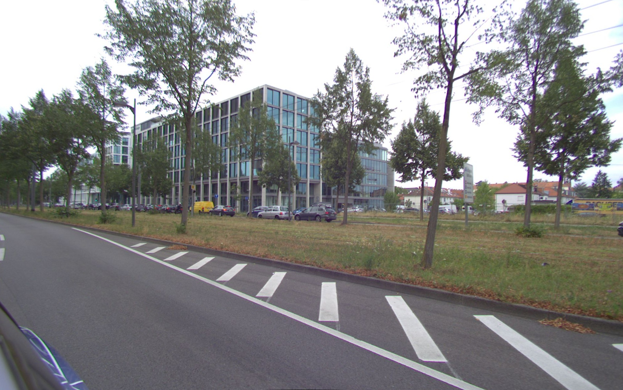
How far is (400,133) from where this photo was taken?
29.1 metres

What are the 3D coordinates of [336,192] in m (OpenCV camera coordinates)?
(3.43, -0.20, 36.53)

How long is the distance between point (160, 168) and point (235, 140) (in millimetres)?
18424

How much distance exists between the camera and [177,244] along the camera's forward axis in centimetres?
1024

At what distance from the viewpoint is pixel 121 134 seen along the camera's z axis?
20.5m

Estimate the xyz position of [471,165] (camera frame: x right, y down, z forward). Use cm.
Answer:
(1302, -215, 2558)

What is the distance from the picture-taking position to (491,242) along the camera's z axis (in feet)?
38.1

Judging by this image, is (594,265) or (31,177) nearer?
(594,265)

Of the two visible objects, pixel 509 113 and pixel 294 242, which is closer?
pixel 294 242

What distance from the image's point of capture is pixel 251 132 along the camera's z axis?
95.2ft

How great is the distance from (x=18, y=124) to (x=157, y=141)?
523 inches

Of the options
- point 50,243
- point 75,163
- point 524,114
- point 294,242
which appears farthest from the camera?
point 75,163

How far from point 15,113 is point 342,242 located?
118ft

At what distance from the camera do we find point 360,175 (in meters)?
36.4

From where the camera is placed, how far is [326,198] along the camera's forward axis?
77.1 m

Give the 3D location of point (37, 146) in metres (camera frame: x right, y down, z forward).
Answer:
(-22.02, -3.79, 26.48)

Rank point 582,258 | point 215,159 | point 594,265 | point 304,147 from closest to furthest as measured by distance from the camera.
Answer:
point 594,265
point 582,258
point 215,159
point 304,147

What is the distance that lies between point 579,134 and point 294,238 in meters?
21.9

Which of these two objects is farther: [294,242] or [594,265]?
[294,242]

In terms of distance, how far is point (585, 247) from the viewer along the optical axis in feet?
33.7

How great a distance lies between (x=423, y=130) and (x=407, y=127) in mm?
1436

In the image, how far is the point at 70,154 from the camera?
2822cm

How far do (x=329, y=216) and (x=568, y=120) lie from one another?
1859 centimetres
